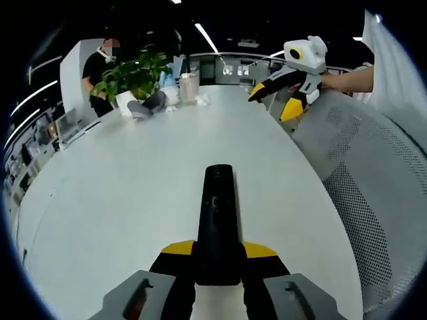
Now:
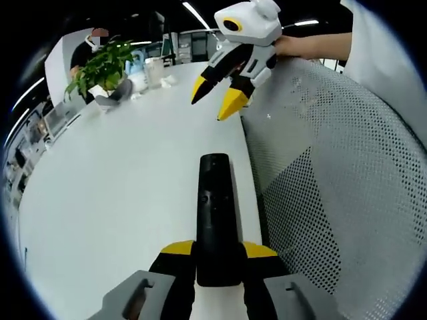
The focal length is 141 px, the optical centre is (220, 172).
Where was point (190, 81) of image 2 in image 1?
[221, 102]
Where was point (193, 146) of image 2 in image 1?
[264, 158]
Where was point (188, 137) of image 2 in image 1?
[255, 151]
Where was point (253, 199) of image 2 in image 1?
[323, 197]
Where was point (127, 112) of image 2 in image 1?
[168, 122]
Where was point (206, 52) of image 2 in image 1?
[214, 76]
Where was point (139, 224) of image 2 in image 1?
[241, 225]
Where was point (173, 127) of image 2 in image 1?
[235, 141]
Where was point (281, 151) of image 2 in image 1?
[327, 165]
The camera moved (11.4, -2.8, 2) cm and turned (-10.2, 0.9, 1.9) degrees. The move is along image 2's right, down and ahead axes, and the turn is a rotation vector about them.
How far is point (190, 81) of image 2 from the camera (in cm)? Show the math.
In image 1: (221, 102)
Lens distortion: too large to triangulate
Depth ≈ 49.8 cm
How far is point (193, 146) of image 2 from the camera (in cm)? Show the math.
In image 1: (264, 158)
Lens distortion: small
Without the rotation = (264, 158) rotated by (10.2, -0.9, -1.9) degrees = (262, 131)
Shift in x = 262 - 193 = 69 px
Pixels from centre = 262 - 220 = 42 px
Depth = (focal length · move right - pixels from centre · move ahead) / shift = (141 · 11.4 - 42 · 2) / 69 = (1607.4 - 84) / 69 = 1523.4 / 69 = 22.1 cm
